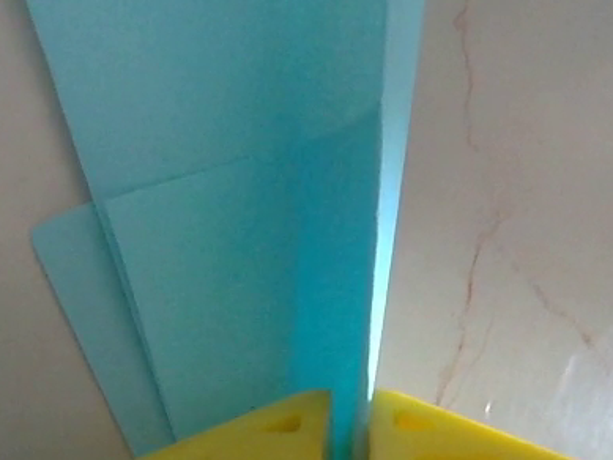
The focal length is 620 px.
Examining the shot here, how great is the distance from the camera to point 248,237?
0.104 metres

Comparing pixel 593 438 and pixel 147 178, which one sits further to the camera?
pixel 593 438

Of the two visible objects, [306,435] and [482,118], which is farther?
[482,118]

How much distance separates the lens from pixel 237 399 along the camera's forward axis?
3.93 inches

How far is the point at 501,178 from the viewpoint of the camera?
134 millimetres

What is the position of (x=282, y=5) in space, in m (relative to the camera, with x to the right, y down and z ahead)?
(-0.004, -0.042, 0.115)

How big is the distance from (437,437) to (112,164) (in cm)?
6.1

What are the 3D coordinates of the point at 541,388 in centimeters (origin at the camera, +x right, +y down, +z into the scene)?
(4.9, 3.3, 12.8)

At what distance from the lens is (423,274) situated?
0.120 m

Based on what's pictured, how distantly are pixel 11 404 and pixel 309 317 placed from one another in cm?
4.6

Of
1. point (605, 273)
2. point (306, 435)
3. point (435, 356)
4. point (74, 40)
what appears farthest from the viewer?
point (605, 273)

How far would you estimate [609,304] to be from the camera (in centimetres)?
14.2

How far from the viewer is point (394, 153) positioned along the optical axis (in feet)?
0.401

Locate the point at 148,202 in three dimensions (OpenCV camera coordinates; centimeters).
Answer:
(-2.4, -0.4, 9.8)

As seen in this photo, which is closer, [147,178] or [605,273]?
[147,178]

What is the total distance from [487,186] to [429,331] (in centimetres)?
3.5

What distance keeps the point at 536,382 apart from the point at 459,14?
0.270 ft

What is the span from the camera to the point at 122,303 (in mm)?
94

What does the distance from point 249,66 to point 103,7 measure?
2.6 cm

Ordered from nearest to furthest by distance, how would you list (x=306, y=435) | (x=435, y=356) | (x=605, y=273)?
(x=306, y=435) → (x=435, y=356) → (x=605, y=273)

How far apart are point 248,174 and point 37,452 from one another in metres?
0.051

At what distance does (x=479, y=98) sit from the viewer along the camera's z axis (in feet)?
0.445

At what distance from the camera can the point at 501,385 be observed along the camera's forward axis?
124mm
